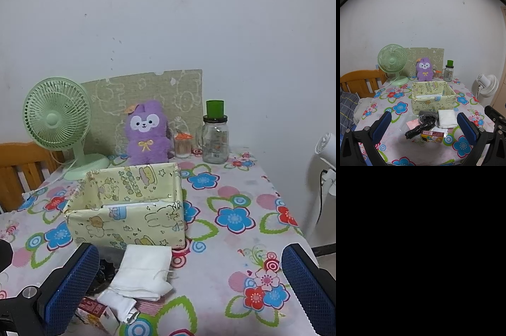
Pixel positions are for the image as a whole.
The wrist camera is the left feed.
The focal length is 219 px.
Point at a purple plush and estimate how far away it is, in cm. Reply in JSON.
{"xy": [145, 133], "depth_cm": 63.6}
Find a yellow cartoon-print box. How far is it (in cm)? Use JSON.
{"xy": [129, 220], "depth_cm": 32.0}
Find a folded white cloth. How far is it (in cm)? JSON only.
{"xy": [144, 273], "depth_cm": 26.4}
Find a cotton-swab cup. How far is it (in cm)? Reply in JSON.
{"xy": [182, 144], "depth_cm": 69.0}
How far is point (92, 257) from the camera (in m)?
0.098
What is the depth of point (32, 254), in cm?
34.4
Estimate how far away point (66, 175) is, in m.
0.633
